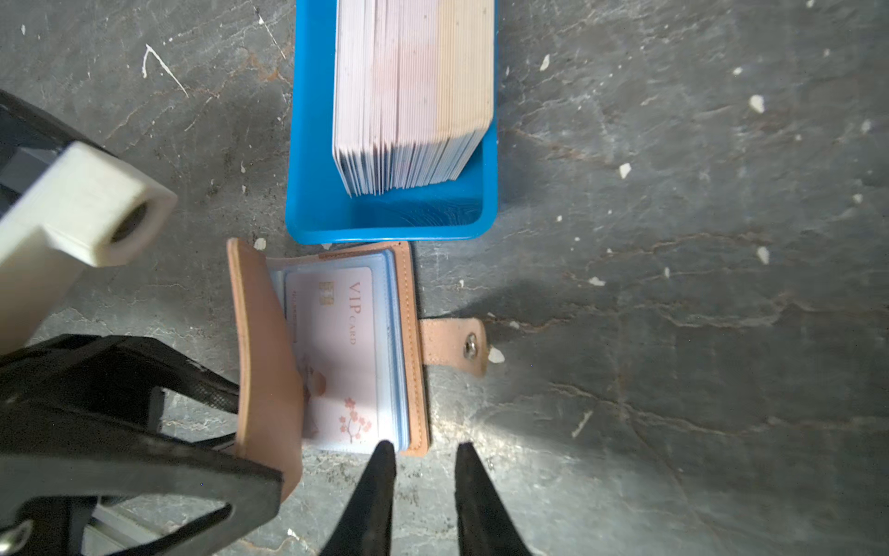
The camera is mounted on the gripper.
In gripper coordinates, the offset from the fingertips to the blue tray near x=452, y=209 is 1.1 cm to the right, 4.5 cm up and 9.8 cm forward.
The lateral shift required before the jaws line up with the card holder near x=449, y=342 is 1.0 cm to the right.
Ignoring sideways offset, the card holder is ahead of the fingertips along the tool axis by 6.7 cm.
